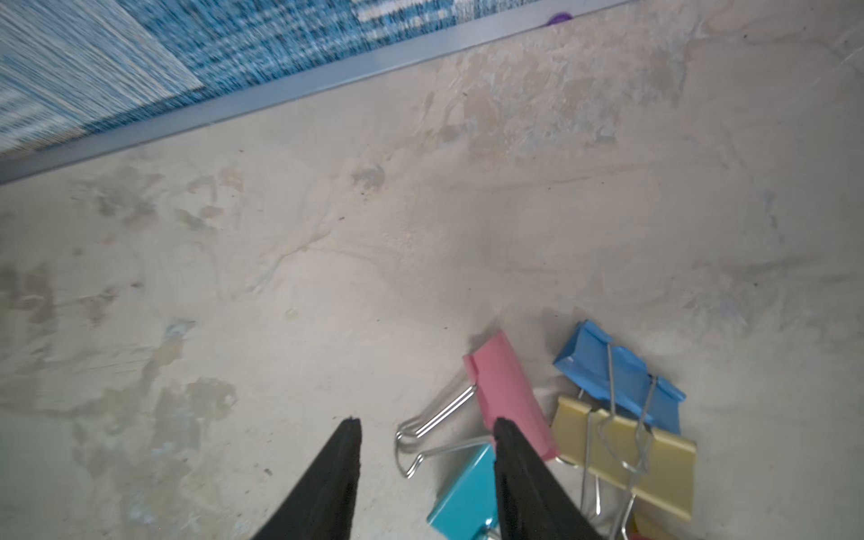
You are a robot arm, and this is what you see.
(1) Say whether the arm needs to shift left or right to align with the pink clip near (509,397).
[a] left [b] right
Solution: [b] right
(2) how far ahead of the gripper tips is the pink clip near (509,397) along its axis
[a] 34 millimetres [b] 18 millimetres [c] 65 millimetres
Solution: [a] 34 millimetres
